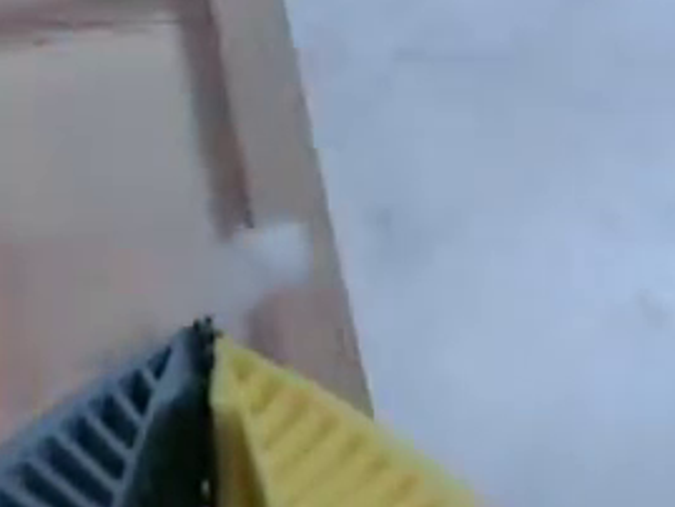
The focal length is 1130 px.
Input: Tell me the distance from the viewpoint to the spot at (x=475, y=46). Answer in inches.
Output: approximately 6.1 inches
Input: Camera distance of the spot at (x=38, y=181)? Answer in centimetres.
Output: approximately 14.6 centimetres
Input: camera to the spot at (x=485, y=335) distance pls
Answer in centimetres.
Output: approximately 15.5 centimetres
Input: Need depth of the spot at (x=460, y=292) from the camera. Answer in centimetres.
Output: approximately 15.4 centimetres
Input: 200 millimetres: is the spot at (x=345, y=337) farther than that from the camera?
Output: no
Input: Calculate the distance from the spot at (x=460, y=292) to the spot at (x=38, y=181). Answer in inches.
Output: approximately 2.3 inches
